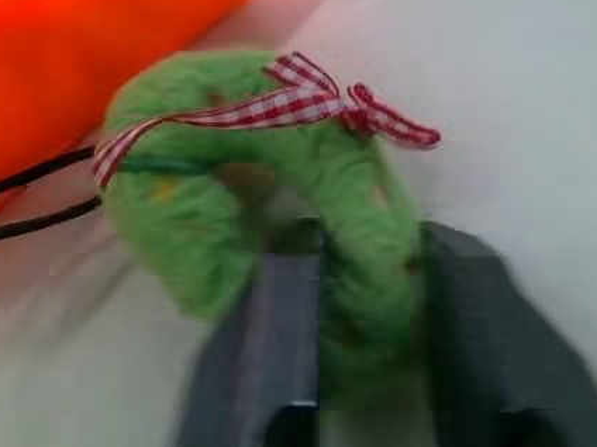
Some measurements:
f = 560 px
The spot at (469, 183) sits 0.108 m from the camera.
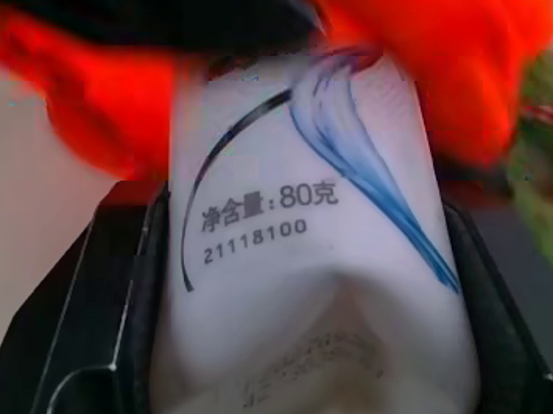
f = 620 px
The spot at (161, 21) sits 0.072 m from the camera.
